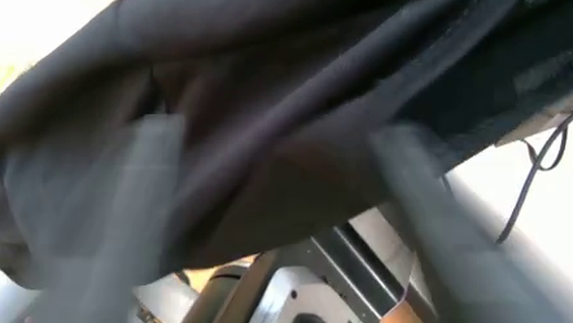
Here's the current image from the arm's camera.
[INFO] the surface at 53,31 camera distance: 1.03 m.
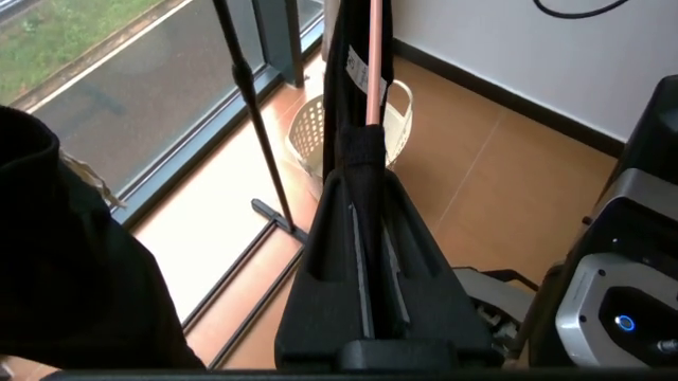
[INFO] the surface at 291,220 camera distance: 1.19 m.
